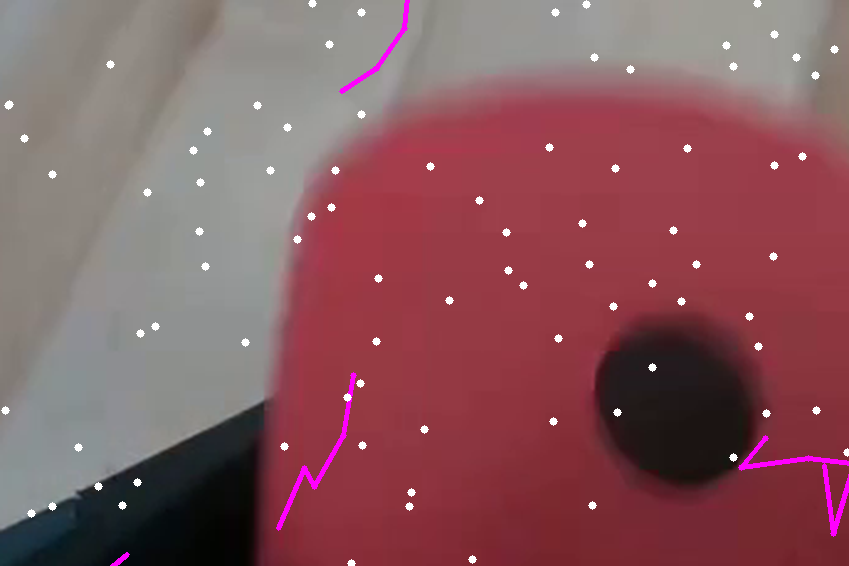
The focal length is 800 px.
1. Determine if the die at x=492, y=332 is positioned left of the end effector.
Yep
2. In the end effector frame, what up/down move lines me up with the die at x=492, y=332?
Moving 27 mm up aligns it.
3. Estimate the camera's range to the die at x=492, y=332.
It's 73 mm away.
